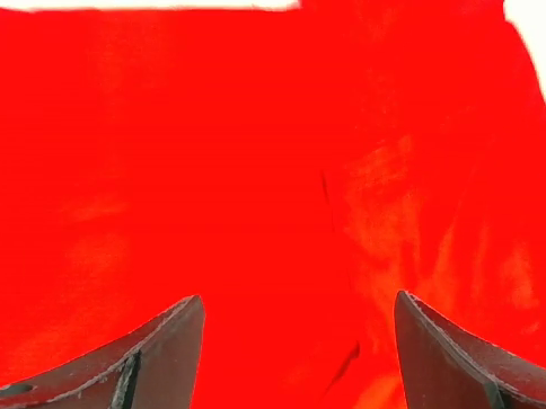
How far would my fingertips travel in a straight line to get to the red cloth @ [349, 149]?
Approx. 0.199 m

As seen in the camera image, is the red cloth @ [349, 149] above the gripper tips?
Yes

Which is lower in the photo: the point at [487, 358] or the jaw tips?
The point at [487, 358]

